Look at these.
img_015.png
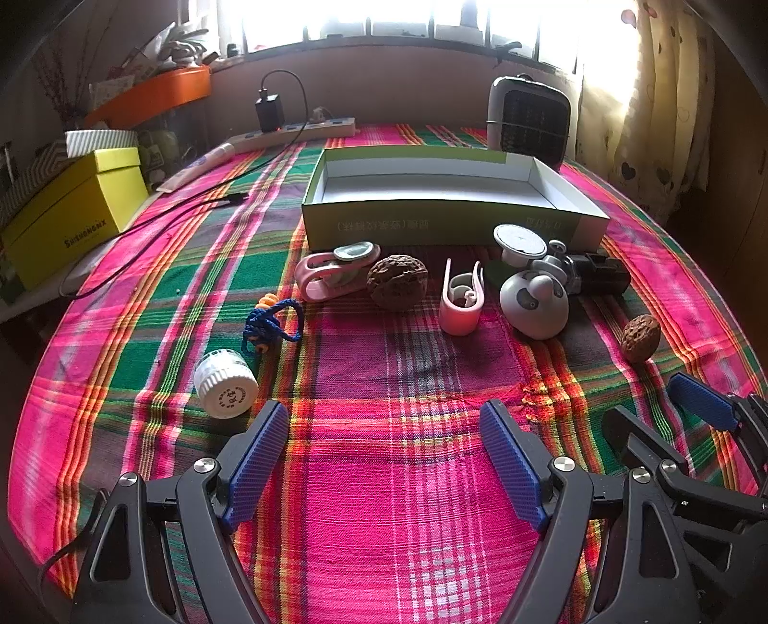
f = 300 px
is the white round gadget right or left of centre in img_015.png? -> left
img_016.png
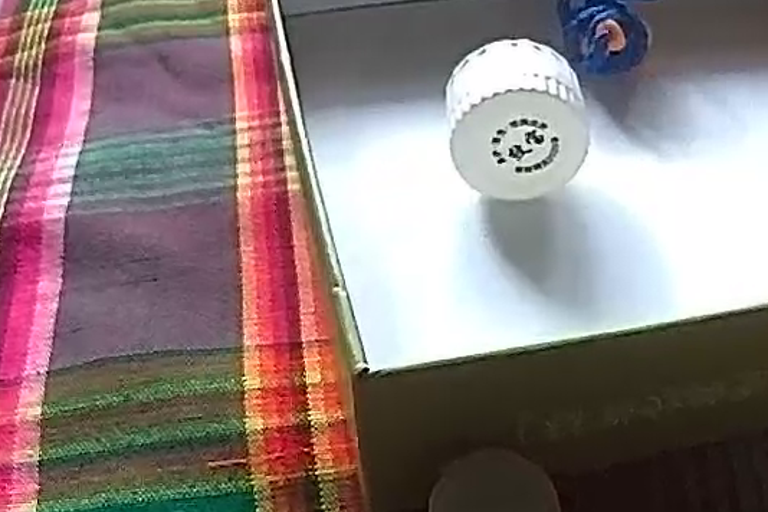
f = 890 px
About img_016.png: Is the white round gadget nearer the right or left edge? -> right
